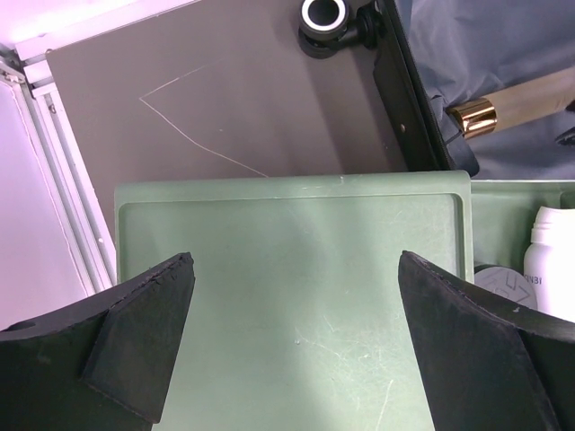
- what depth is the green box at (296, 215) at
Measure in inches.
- 7.7in.
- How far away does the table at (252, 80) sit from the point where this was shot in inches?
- 16.3in.
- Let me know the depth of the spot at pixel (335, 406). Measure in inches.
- 7.8in.
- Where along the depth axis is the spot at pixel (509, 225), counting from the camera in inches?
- 10.4in.
